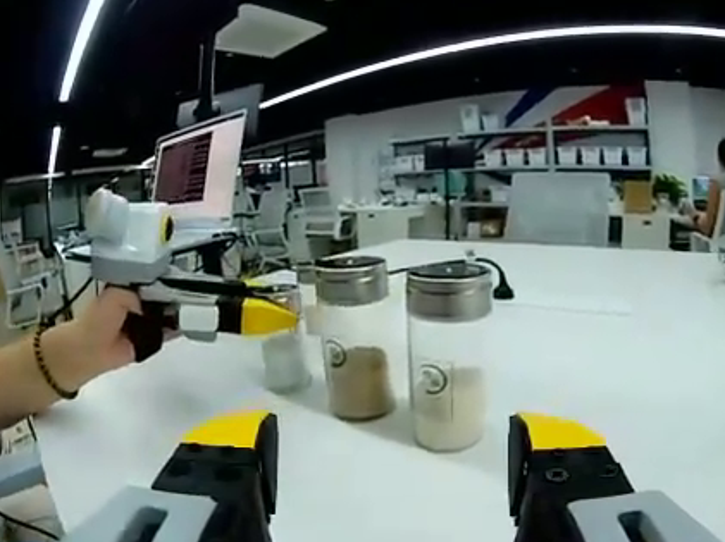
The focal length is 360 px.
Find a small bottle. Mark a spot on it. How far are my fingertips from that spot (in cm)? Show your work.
Where the fingertips would meet: at (426, 401), depth ≈ 12.8 cm
Small bottle: at (446, 293), depth ≈ 20.5 cm
Ahead = object depth - fingertip depth = 20.5 - 12.8 = 7.7 cm
Right of the fingertips ≈ 1.8 cm
Down from the fingertips ≈ -3.2 cm
Distance = √(ahead² + right² + down²) = √(7.7² + 1.8² + (-3.2)²) = 8.5 cm
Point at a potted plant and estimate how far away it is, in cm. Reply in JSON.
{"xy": [669, 190], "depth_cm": 236.3}
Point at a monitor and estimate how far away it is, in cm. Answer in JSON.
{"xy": [198, 155], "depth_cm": 69.4}
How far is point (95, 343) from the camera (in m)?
0.21
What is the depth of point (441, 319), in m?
0.21
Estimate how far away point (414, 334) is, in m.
0.22
